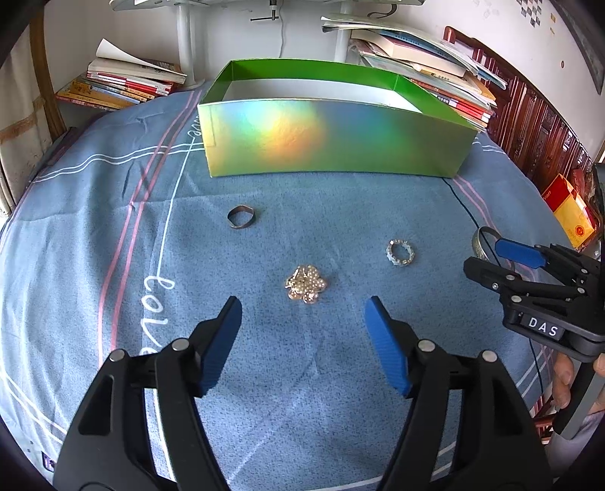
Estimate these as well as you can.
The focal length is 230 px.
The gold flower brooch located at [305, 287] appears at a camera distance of 12.8cm.
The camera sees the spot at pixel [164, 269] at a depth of 13.9cm.
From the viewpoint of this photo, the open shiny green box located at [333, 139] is 18.1cm away.
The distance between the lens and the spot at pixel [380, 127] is 17.5cm.
